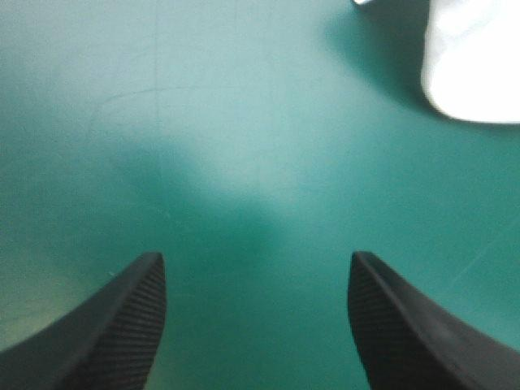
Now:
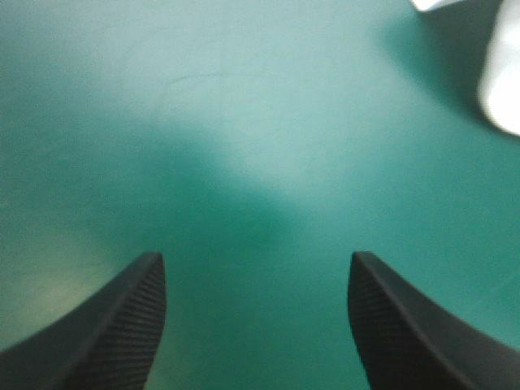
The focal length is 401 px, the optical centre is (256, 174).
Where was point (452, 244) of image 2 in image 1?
[415, 235]
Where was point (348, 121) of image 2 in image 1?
[297, 124]
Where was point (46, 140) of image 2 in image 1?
out of view
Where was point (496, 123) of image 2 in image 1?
[441, 111]
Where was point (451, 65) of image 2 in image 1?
[392, 57]
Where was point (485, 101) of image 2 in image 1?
[428, 89]
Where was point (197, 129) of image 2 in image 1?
[140, 150]
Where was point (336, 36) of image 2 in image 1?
[275, 38]
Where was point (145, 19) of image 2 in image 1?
[67, 37]
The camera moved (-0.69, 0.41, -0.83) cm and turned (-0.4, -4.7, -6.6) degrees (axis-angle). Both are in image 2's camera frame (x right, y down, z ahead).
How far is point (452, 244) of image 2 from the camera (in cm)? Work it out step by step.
In image 1: (415, 235)
Lens distortion: small
With the camera's turn undone = (415, 235) rotated by (0.4, 4.7, 6.6) degrees = (446, 255)
Parallax in y = 255 - 244 = 11 px
Pixels from centre = 255 - 174 = 81 px
Depth = (focal length * move down - pixels from centre * move ahead) / parallax = (401 * 0.41 - 81 * (-0.83)) / 11 = (164.41 - (-67.23)) / 11 = 231.64 / 11 = 21.1 cm
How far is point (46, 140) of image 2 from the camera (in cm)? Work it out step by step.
In image 1: out of view, so can't triangulate
Estimated depth ≈ 17.5 cm
